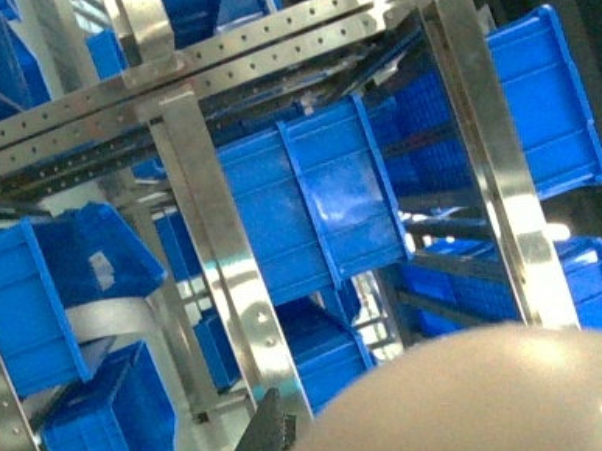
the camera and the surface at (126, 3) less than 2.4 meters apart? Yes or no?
yes

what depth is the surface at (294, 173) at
1.23 meters

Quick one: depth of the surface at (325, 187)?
1.25 meters

